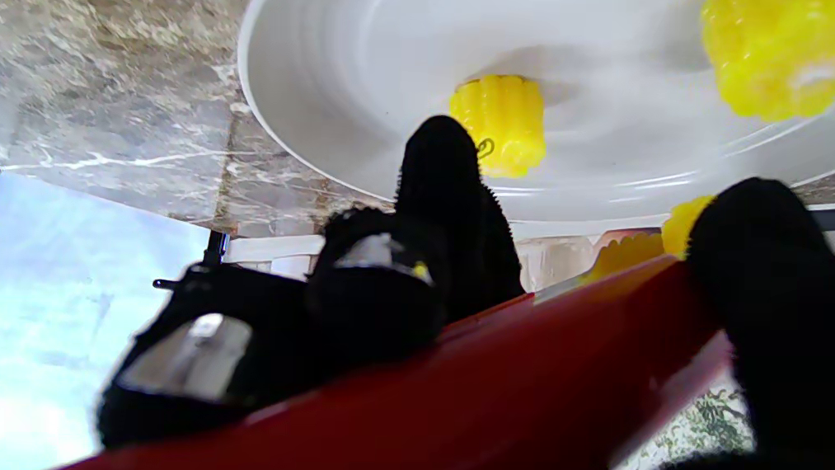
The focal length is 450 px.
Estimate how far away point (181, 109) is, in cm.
26.3
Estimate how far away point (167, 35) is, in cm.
19.6
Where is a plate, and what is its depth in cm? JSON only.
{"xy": [390, 15], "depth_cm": 16.7}
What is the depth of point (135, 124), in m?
0.29
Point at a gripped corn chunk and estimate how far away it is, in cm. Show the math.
Pixel: (496, 104)
Endpoints: (495, 75), (499, 177)
Apparent span = √((499 − 495)² + (177 − 75)²) = 102 px
Physical span ≈ 4.4 cm
Distance from the camera = focal length × physical span / apparent span = 450 × 4.4 / 102 = 19.4 cm
